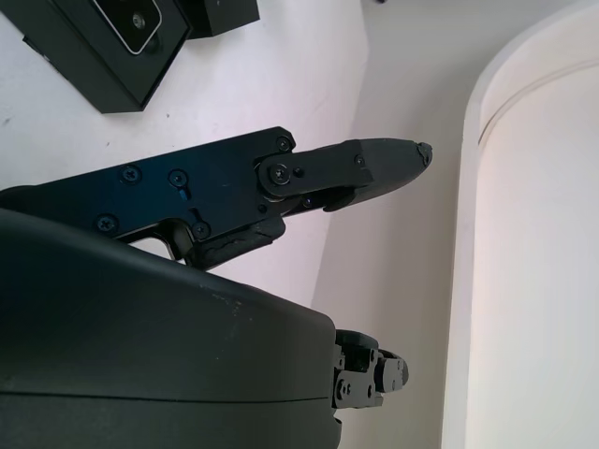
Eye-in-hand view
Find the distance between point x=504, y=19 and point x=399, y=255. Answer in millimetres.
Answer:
834
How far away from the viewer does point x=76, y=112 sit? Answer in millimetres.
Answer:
237
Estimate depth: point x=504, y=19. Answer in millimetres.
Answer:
1154
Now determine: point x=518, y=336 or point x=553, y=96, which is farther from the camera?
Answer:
point x=553, y=96
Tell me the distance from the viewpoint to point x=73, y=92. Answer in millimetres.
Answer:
233
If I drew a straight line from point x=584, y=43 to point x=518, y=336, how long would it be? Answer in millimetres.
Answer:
755
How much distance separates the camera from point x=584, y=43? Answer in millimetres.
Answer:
926
